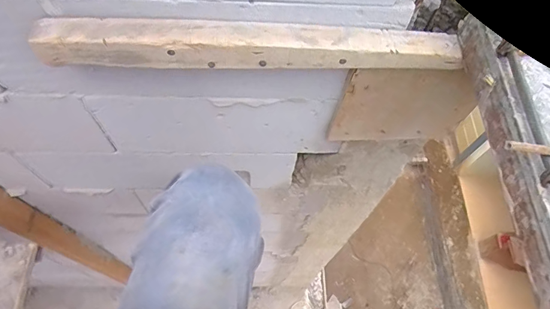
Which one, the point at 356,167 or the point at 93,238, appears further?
the point at 93,238

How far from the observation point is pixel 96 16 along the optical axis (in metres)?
0.471

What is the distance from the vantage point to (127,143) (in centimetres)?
76.0

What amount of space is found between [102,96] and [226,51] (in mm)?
271

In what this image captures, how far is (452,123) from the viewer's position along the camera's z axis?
0.691 m

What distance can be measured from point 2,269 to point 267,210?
25.18 inches

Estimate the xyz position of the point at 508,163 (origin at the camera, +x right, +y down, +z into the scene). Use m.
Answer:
(0.241, 0.009, 0.392)

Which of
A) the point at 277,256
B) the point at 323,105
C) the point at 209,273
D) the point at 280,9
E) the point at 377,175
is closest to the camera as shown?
the point at 209,273

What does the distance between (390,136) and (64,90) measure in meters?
0.576

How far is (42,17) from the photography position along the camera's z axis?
0.467m

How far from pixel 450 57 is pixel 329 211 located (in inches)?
27.90

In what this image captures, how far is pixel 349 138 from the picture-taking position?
0.726 metres

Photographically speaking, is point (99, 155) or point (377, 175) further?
point (377, 175)

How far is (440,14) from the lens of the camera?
1.987ft

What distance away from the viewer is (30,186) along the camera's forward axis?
941 millimetres

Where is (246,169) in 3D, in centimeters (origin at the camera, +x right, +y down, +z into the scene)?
(-6.6, 3.5, 88.0)

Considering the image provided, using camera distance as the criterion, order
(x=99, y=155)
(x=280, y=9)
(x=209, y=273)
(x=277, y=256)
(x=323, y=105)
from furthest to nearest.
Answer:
(x=277, y=256) → (x=99, y=155) → (x=323, y=105) → (x=280, y=9) → (x=209, y=273)

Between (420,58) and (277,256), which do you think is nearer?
(420,58)

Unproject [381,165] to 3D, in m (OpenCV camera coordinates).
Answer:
(0.244, 0.025, 0.867)

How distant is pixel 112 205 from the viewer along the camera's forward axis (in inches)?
41.06

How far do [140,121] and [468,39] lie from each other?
54.3 cm

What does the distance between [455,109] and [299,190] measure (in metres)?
0.443

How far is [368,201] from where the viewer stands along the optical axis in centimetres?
106.8
